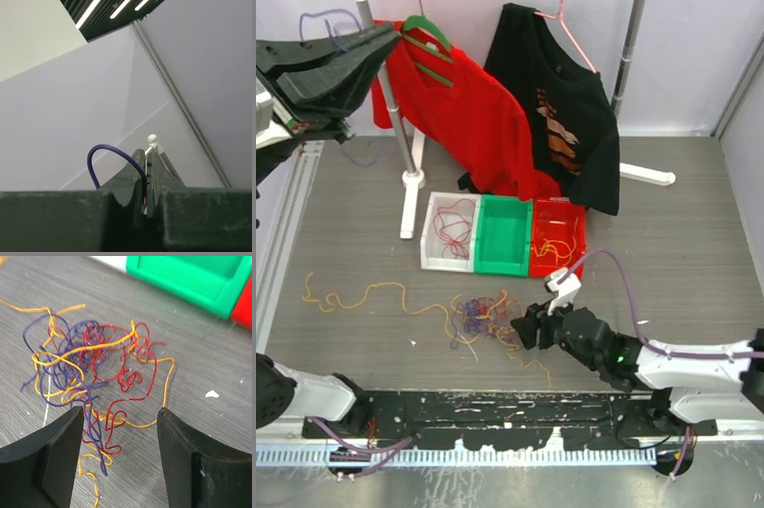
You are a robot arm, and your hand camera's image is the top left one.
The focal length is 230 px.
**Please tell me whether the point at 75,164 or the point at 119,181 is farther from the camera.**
I think the point at 75,164.

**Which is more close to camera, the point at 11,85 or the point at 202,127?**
Should be the point at 11,85.

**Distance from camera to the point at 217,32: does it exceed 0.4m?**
Yes

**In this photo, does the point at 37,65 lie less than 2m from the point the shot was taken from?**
Yes

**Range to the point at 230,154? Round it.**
It's about 0.99m away.

